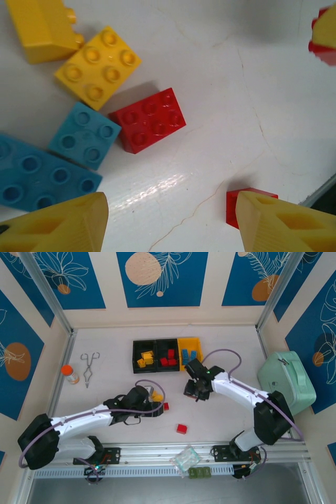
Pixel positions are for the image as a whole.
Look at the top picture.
In reality, the yellow six-stud brick at [98, 65] is 3.2 cm wide.
Edge to edge, the small blue brick at [82, 135] spans 3.1 cm.
Looking through the camera, the red six-stud brick at [148, 119] is about 14.5 cm away.
The real-world length of the yellow six-stud brick at [98, 65] comes to approximately 4.8 cm.
Along the camera's viewing axis, the larger blue brick at [37, 179] is 11.0 cm out.
The distance from the camera to the small blue brick at [82, 135] is 12.3 cm.
